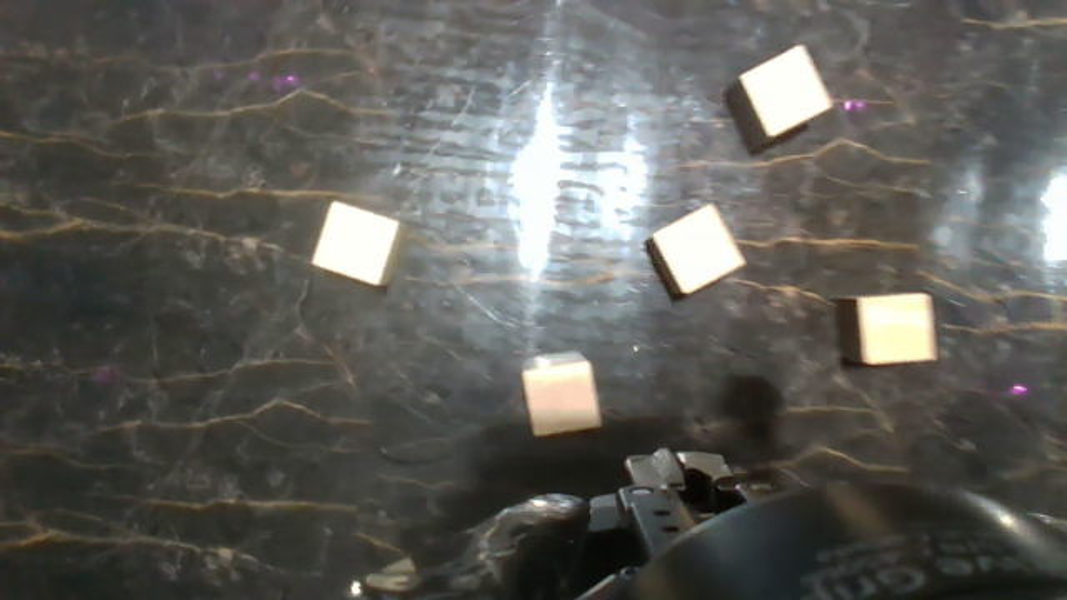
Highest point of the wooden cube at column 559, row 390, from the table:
3 cm
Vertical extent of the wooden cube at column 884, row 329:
3 cm
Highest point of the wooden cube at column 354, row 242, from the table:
3 cm
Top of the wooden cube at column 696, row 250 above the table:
3 cm
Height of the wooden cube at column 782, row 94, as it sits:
3 cm
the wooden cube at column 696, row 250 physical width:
4 cm
